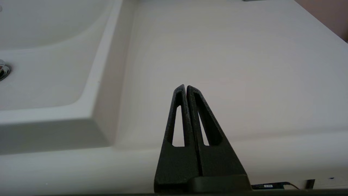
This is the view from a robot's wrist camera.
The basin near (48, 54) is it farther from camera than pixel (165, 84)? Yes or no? Yes.
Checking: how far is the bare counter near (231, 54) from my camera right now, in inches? Close to 11 in.
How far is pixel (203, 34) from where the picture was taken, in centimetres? Close to 32 cm.
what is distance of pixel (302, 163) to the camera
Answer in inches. 7 in.
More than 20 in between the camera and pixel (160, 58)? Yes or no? No.
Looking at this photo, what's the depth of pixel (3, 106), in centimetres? Estimated at 28 cm.
